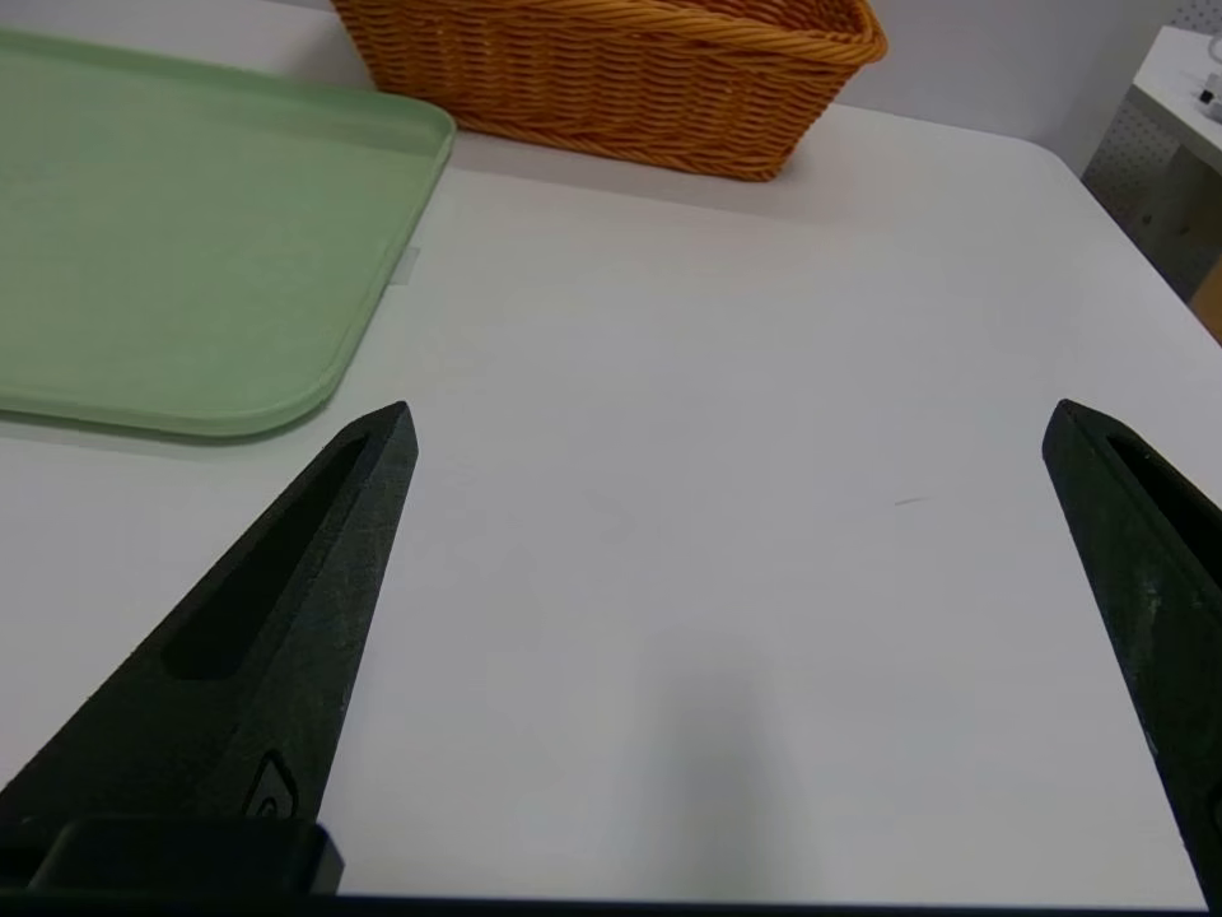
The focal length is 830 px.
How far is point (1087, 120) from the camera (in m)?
0.596
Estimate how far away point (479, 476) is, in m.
0.264
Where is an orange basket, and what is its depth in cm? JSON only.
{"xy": [680, 84], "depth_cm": 41.2}
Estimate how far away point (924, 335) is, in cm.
37.5
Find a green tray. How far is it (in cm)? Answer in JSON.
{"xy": [125, 214], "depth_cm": 33.5}
